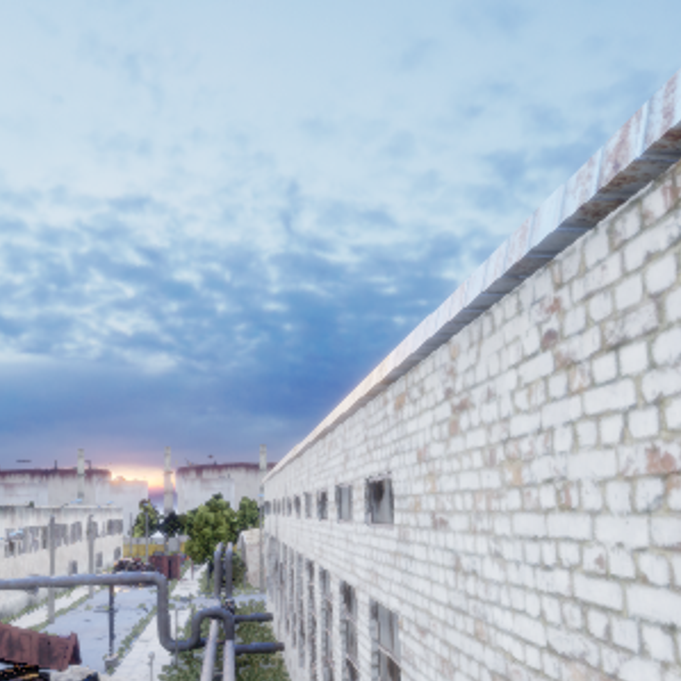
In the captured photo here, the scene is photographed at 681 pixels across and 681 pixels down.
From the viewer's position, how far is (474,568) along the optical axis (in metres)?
8.52

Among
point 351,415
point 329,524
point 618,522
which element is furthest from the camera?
point 329,524

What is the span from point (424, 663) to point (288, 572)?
2788 centimetres

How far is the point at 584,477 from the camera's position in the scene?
5.92 metres

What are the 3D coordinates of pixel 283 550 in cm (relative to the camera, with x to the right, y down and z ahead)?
(-326, 1231, 4108)

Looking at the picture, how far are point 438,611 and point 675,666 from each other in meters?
5.73

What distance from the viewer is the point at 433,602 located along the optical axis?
403 inches

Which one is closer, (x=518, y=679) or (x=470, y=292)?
(x=518, y=679)

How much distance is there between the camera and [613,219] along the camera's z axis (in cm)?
561

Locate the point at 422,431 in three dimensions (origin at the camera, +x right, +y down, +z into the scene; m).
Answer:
(1.25, 1.44, 10.97)

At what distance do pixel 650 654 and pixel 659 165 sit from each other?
3.34 meters

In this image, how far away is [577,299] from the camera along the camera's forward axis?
6.15 meters

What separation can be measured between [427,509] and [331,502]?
10.6m

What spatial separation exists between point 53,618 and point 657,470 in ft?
211

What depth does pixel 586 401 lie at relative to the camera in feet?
19.5

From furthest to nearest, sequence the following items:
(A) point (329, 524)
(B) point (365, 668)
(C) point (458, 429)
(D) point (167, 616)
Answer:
(D) point (167, 616) → (A) point (329, 524) → (B) point (365, 668) → (C) point (458, 429)

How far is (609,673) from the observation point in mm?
5411

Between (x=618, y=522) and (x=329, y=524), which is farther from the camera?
(x=329, y=524)

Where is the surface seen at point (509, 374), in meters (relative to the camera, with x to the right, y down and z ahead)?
(1.77, 0.40, 7.60)

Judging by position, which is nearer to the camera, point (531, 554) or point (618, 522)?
point (618, 522)

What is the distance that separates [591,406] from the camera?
5.85 m

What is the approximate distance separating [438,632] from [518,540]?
349 centimetres

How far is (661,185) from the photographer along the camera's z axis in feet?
16.4
